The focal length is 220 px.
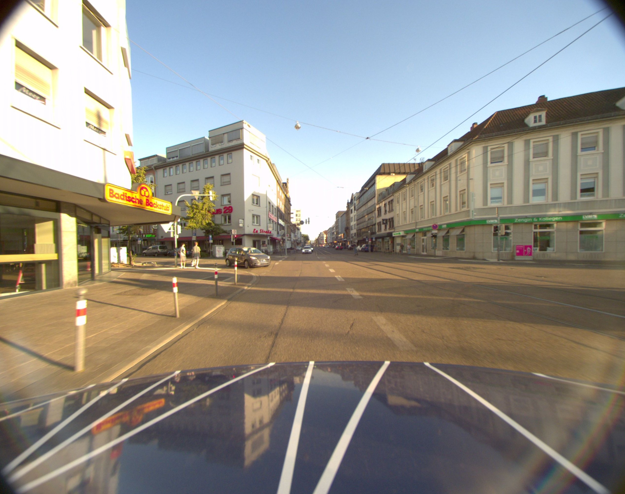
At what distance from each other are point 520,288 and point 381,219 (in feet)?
145

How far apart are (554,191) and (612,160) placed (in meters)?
3.87

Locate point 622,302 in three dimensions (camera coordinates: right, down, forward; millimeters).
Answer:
(7875, 1418, 5652)

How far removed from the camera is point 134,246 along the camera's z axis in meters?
44.0

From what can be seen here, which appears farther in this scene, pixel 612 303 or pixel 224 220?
pixel 224 220

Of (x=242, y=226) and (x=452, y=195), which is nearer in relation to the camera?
(x=452, y=195)

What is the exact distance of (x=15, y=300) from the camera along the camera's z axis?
18.6 ft

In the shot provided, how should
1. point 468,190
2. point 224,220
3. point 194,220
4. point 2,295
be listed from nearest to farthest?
1. point 2,295
2. point 468,190
3. point 194,220
4. point 224,220

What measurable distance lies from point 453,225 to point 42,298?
28.9 m

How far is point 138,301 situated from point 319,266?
36.4 feet

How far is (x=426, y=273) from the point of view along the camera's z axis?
1133 centimetres

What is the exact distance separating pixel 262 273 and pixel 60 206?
8463mm

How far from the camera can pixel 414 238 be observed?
3553 cm

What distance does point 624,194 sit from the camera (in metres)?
17.4

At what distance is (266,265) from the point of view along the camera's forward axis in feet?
49.2

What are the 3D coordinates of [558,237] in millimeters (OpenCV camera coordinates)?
(20796, -761, 18924)

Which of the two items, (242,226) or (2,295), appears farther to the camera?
(242,226)

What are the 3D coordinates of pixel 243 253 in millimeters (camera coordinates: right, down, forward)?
(-4727, 420, 15285)

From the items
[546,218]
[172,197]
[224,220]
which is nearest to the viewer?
[546,218]

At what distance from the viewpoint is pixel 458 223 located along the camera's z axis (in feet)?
75.4

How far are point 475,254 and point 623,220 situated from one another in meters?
9.83

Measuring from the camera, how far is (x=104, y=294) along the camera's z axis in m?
6.85

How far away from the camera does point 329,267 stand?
1478 centimetres
